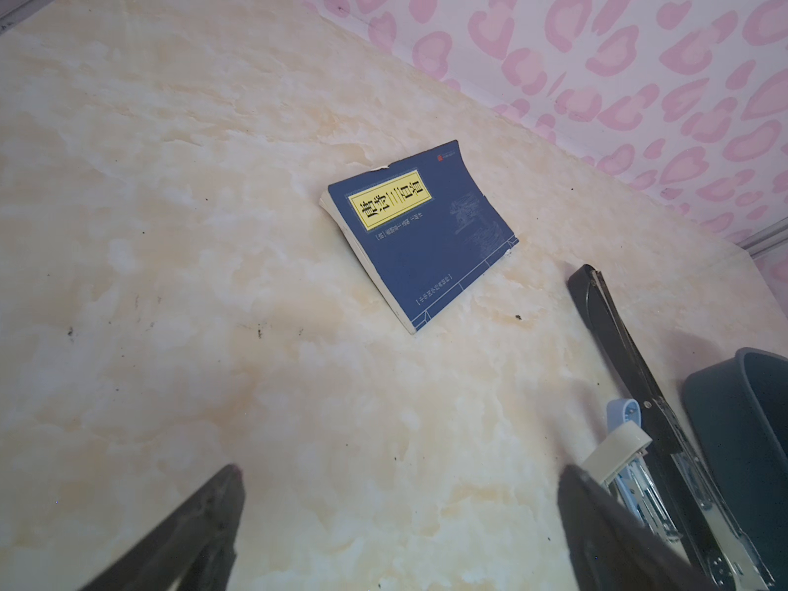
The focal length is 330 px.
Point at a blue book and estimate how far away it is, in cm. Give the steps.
Location: (425, 230)
Opposite edges: (385, 167), (466, 287)
Size in the image = sqrt((466 - 385)^2 + (287 - 167)^2) = 145 px
True size: about 12.7 cm
Depth = focal length * true size / size in the image = 330 * 12.7 / 145 = 28.9 cm
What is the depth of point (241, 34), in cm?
35.2
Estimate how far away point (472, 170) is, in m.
0.413
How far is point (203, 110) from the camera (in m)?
0.286
